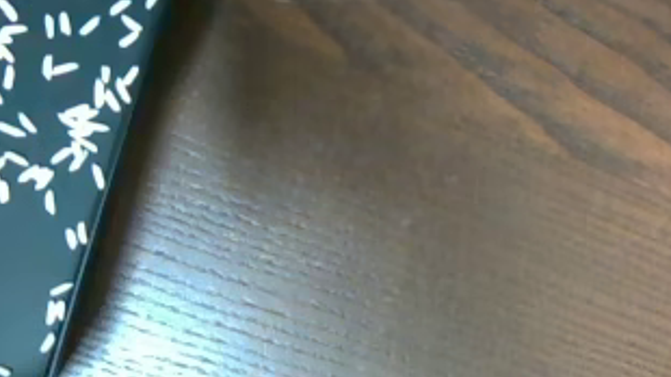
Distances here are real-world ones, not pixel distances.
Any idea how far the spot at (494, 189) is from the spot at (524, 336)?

5.1 cm

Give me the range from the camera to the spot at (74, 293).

21.1 cm

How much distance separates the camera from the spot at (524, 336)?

22.7 cm

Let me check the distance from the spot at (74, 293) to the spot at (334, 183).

7.9 cm

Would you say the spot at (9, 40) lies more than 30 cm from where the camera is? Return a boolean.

False

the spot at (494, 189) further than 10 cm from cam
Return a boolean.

True

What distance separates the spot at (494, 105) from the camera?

21.9 cm

